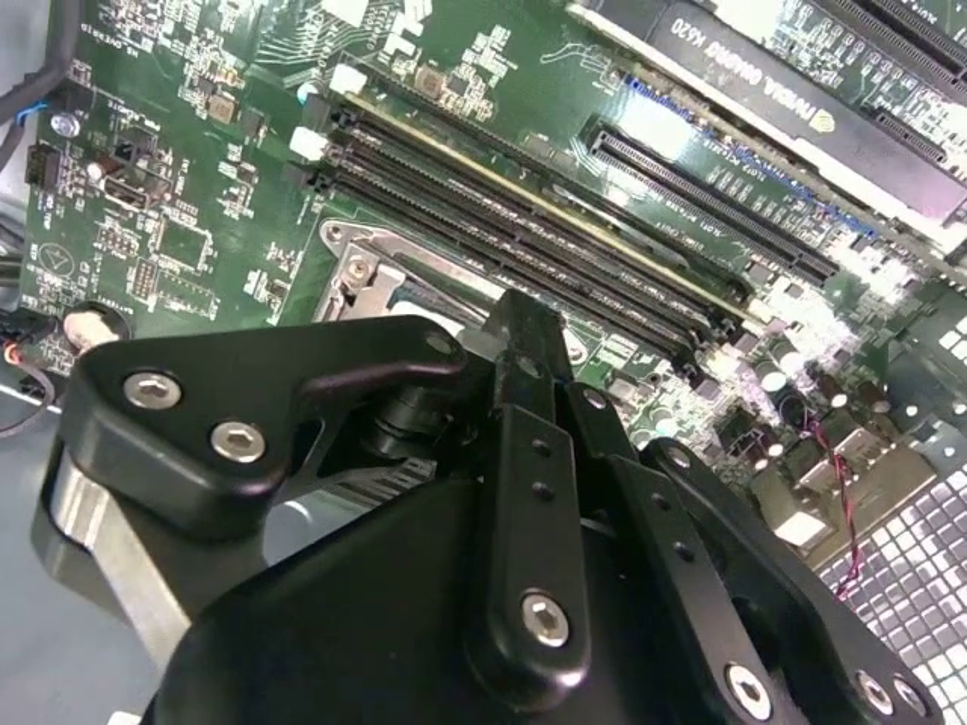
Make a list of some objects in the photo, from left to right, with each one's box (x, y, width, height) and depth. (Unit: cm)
green motherboard: [21, 0, 946, 477], 19.7 cm
red and black wire: [808, 420, 55, 181], 22.5 cm

